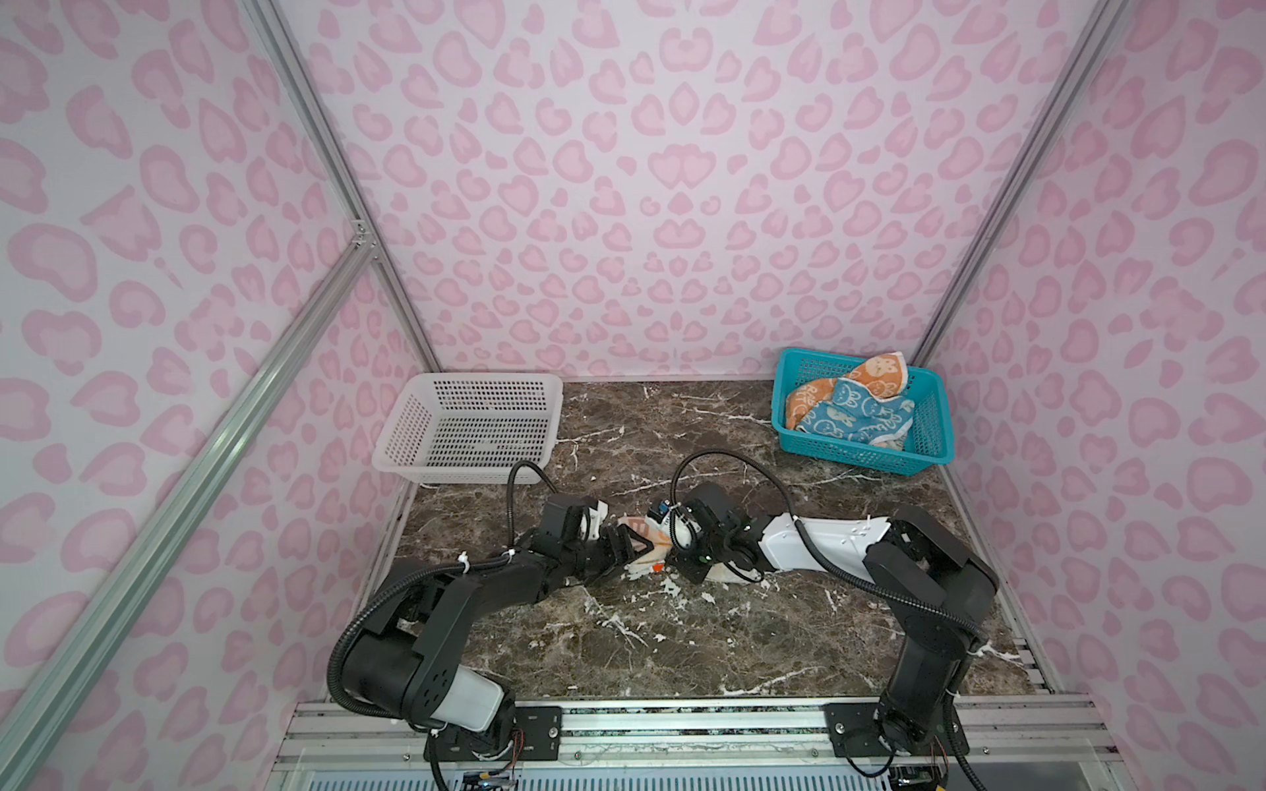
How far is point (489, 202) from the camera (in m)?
0.928
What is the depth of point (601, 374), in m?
1.257
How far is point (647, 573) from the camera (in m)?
0.909
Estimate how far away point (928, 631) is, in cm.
49.0
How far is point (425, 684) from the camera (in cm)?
43.7
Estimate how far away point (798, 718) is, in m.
0.761
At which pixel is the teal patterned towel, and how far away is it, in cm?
(852, 411), 111.0 cm
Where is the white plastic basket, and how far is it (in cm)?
(436, 428), 112.7 cm
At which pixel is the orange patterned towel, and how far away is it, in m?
(881, 376), 1.093 m
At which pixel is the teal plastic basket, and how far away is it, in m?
(931, 439), 1.018 m
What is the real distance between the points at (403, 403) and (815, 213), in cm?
93.3
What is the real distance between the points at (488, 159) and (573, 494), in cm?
64.5
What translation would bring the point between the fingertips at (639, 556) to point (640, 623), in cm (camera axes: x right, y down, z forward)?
0.2, 10.8, -3.8
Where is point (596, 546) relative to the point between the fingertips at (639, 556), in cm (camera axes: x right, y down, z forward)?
-7.0, -3.8, -8.3
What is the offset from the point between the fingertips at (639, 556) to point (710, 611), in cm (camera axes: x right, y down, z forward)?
12.5, 9.1, -2.6
